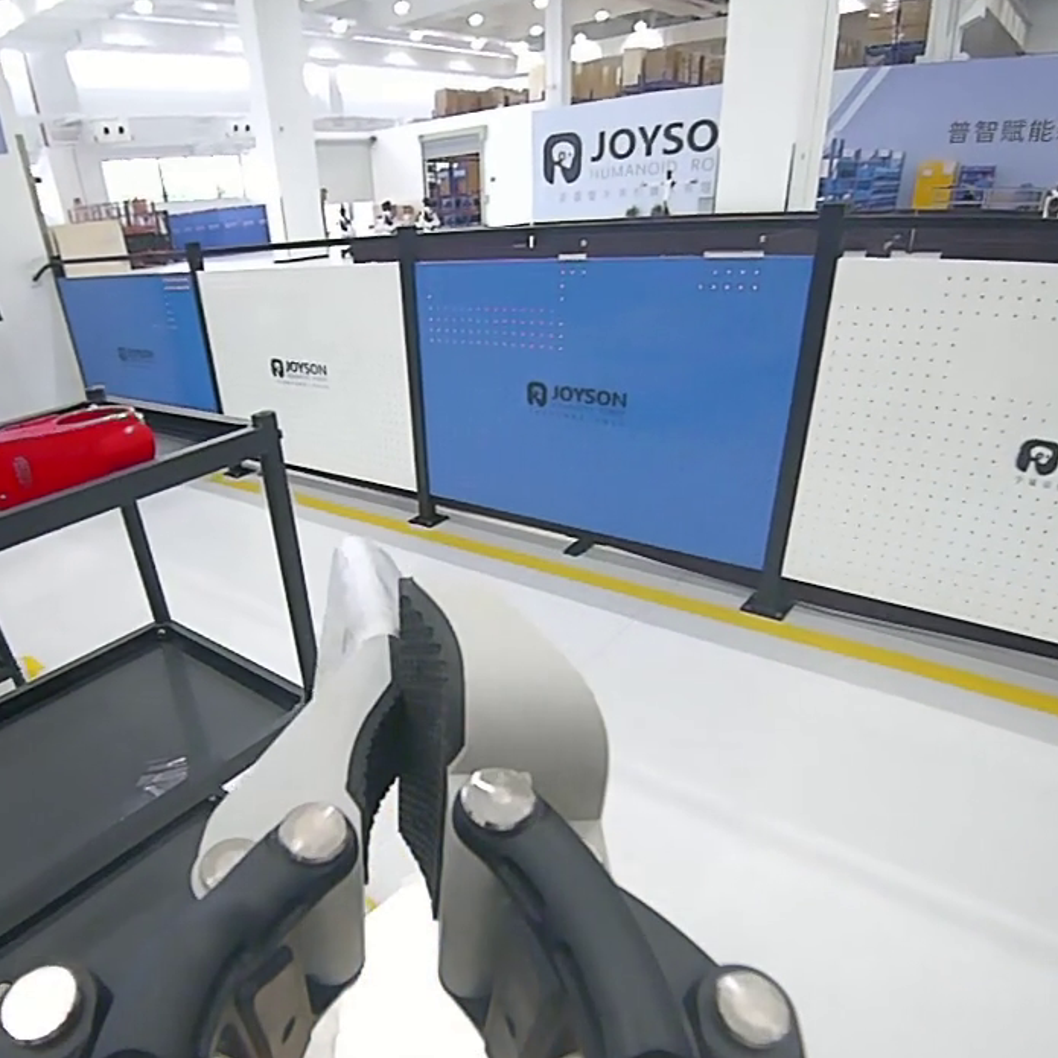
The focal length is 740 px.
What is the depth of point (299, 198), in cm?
519.2
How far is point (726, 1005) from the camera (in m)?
0.067
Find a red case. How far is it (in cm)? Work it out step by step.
Position in the image: (34, 458)
Endpoints: (53, 416), (76, 486)
Size in pixels = √((76 − 53)² + (486 − 416)²) = 74 px
Actual size ≈ 6.6 cm
Distance from the camera = focal length × actual size / size in pixels = 740 × 6.6 / 74 = 66.0 cm
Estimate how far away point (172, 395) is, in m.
3.689
